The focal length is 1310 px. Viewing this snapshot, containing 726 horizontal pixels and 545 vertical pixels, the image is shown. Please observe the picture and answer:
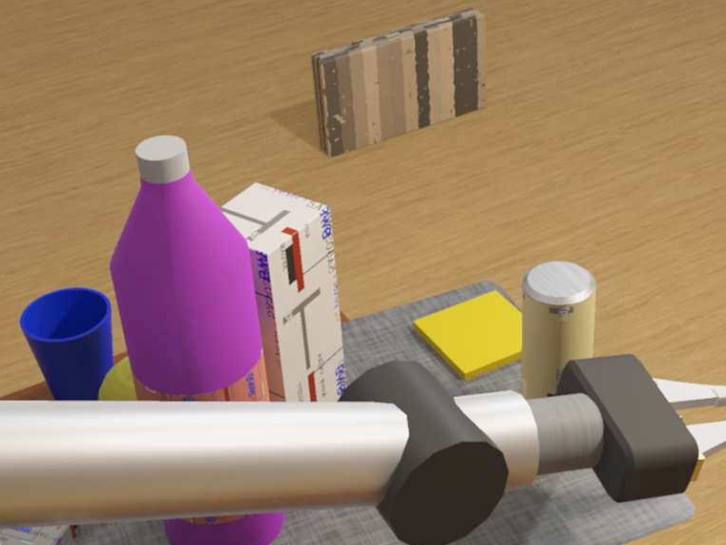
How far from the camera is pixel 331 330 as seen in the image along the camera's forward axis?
3.123 ft

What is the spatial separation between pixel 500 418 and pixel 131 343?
0.780 ft

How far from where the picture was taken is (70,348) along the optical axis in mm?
1025

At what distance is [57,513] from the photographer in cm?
64.0

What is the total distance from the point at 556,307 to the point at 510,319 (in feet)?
0.625

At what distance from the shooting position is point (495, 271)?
2.746 m

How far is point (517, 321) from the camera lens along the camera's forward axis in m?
1.117

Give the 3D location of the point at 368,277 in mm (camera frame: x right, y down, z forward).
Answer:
(12, 10, 2759)

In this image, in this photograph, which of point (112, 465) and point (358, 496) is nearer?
point (112, 465)

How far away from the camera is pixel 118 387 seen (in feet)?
3.218

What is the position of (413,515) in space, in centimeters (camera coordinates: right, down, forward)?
(3.0, 14.5, 78.0)

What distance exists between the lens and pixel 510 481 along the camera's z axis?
2.677ft

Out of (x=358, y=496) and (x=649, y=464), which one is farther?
(x=649, y=464)

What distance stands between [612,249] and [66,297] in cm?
187.7

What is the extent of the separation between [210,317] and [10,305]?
2057 millimetres

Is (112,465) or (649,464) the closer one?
(112,465)

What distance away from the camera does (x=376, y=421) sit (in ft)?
2.525
